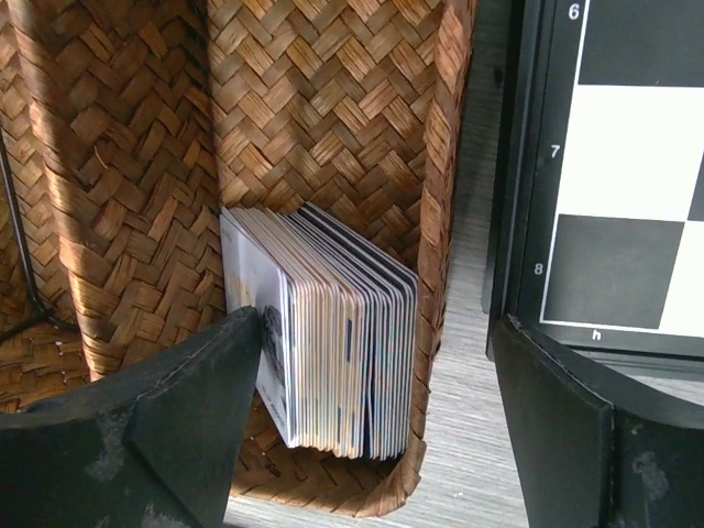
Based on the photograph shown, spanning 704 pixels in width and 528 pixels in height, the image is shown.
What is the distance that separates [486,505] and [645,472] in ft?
0.617

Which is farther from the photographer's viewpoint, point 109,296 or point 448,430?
point 448,430

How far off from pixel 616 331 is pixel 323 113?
12.3 cm

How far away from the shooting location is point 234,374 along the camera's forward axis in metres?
0.123

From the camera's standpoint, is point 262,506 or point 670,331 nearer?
point 670,331

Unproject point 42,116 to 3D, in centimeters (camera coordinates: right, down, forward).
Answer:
(-7.3, -3.5, 11.7)

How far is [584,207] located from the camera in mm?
132

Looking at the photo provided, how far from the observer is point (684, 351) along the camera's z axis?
13.9 cm

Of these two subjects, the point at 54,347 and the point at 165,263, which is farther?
the point at 54,347

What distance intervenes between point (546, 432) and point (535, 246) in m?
0.060

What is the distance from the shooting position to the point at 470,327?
0.634 ft

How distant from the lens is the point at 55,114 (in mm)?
119

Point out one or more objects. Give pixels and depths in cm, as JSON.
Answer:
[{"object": "cards", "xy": [330, 352], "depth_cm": 12.9}, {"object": "board", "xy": [688, 165], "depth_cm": 12.1}]

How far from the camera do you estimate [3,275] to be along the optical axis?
0.708 ft

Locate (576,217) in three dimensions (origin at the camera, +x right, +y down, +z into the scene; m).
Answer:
(0.065, -0.014, 0.133)

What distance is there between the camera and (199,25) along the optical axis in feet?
0.567

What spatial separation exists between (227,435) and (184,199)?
0.086 metres

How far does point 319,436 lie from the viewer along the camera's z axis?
5.31 inches
